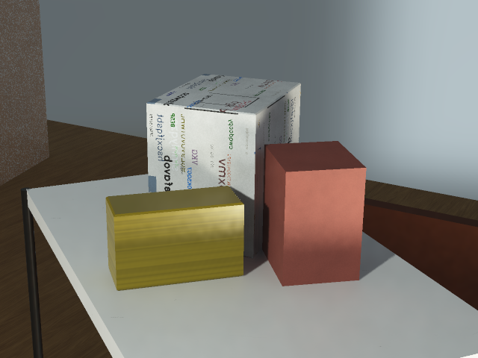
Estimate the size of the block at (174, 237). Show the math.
True size ≈ 8.4 cm
Endpoints: (108, 244), (244, 231)
Size in pixels = √((244 − 108)² + (244 − 231)²) = 137 px
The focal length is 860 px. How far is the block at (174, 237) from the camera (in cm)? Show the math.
Distance from the camera = focal length × true size / size in pixels = 860 × 8.4 / 137 = 52.7 cm
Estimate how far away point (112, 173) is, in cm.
552.9
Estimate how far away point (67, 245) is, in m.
0.582
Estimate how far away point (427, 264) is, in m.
0.991
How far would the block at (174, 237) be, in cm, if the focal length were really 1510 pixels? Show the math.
Distance from the camera = focal length × true size / size in pixels = 1510 × 8.4 / 137 = 92.6 cm
